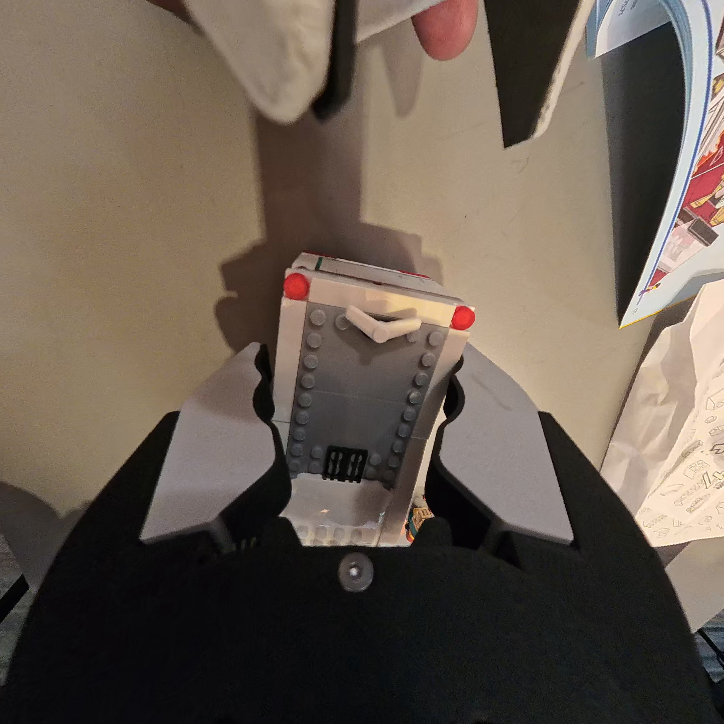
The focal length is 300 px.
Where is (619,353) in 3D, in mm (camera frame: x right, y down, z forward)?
(171, -6, 202)

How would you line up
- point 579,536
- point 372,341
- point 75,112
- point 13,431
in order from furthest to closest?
point 13,431 → point 75,112 → point 372,341 → point 579,536

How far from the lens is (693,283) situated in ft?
0.571

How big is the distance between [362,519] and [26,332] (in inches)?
8.13

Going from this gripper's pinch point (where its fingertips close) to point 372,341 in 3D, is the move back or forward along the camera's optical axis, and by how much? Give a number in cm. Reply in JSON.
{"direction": "back", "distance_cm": 3.9}

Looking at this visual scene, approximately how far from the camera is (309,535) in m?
0.131

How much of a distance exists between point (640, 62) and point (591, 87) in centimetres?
2.2

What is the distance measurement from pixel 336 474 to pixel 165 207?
149 millimetres

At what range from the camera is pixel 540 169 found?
5.94 inches

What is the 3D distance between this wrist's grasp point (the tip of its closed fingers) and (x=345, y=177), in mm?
81

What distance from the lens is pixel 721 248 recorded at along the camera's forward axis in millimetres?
158

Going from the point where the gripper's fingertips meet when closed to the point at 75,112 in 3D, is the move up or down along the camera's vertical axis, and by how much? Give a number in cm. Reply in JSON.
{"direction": "up", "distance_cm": 9.7}

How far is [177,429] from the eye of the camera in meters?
0.082

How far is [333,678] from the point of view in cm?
4.0

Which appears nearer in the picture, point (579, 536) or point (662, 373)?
point (579, 536)

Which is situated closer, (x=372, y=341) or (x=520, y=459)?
(x=520, y=459)

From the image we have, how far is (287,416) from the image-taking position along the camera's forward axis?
0.377 ft

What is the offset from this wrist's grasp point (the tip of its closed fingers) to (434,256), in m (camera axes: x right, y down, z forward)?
(0.041, -0.049, 0.022)

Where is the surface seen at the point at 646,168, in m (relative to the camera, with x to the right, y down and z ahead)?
(0.144, -0.098, 0.154)

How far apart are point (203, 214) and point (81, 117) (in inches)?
2.21

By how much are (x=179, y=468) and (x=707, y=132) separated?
0.681 feet

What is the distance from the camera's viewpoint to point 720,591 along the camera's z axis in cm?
35.7

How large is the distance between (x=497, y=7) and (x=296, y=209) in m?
0.115

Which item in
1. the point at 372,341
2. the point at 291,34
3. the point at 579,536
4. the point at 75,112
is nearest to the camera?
the point at 291,34

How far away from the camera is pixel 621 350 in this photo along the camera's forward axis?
20.1 centimetres

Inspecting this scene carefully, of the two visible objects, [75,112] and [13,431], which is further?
[13,431]

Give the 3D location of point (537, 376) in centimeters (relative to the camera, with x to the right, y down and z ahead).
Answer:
(11.9, 1.0, 20.6)
